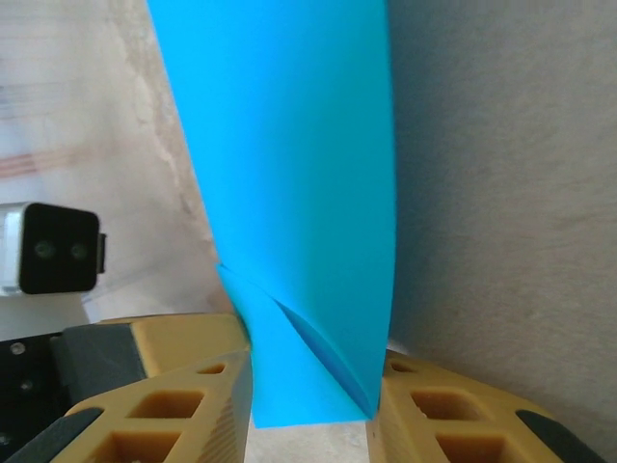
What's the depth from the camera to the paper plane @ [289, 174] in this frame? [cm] 9.0cm
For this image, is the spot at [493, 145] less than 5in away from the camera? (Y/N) Y
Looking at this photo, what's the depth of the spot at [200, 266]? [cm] 18.3cm
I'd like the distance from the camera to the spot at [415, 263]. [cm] 8.4cm
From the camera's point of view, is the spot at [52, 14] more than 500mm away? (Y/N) N
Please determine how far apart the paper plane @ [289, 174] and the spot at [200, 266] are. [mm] 109mm
